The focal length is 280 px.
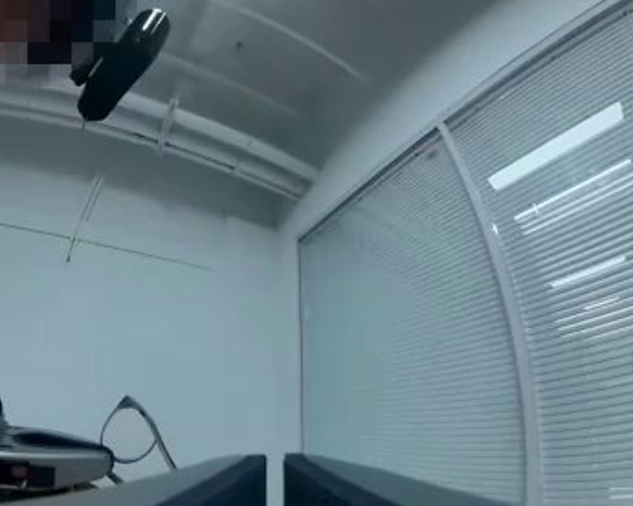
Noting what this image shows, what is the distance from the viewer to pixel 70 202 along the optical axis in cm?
131.6

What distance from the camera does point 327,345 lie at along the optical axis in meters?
1.33

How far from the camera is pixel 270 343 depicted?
65.27 inches

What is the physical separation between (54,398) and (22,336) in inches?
14.16

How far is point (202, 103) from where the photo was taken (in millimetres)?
1953

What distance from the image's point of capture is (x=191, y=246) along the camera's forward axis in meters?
1.66

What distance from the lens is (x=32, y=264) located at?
1.04m

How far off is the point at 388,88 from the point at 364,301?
1175 mm

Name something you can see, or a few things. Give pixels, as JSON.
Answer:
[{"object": "glasses", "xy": [136, 431]}]

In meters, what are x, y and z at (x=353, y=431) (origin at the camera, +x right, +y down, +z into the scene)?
(0.179, 0.745, 1.022)

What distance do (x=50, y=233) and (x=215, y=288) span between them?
1.04 meters

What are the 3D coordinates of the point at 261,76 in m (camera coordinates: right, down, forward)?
(-0.365, -1.338, 1.970)

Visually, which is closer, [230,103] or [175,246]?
[175,246]

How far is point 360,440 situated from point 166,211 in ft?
5.65

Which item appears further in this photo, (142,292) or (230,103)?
(230,103)

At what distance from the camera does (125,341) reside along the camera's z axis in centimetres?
116.7

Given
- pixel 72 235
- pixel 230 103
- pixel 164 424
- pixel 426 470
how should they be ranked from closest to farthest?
1. pixel 426 470
2. pixel 164 424
3. pixel 72 235
4. pixel 230 103

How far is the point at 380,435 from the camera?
3.017 ft
